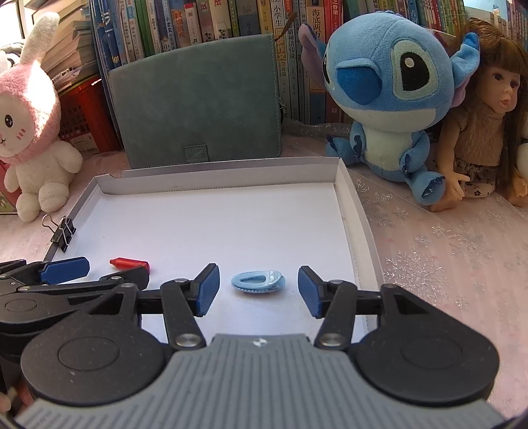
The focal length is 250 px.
<question>In photo terms, if a rope tied to the black binder clip seen at (65, 230) is pulled leftwards, does the black binder clip seen at (65, 230) move away from the centre or toward the centre?</question>
<answer>away from the centre</answer>
<question>Sorting the image centre and the black binder clip seen at (65, 230) by x ascending, which comes first, the centre or the object?</question>
<answer>the object</answer>
<question>If the arm must approach the doll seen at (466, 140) from the side without crossing over the light blue hair clip seen at (255, 282) in the image, should it come from the left or right?</question>
<answer>right</answer>
<question>If a zoomed-in crop is centered on the light blue hair clip seen at (255, 282) and I want it on the doll instead, which way do I slide the crop, right or left?</question>
<answer>right</answer>
